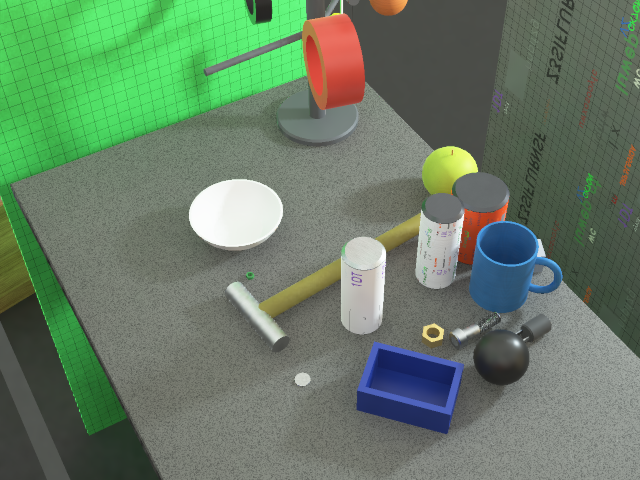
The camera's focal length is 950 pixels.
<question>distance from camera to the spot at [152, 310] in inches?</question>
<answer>48.7 inches.</answer>
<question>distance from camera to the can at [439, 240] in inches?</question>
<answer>46.4 inches.</answer>
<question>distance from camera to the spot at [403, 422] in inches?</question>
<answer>44.0 inches.</answer>
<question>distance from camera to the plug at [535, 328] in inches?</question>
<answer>46.4 inches.</answer>
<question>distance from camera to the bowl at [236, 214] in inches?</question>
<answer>53.0 inches.</answer>
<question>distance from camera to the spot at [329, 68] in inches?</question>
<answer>44.7 inches.</answer>
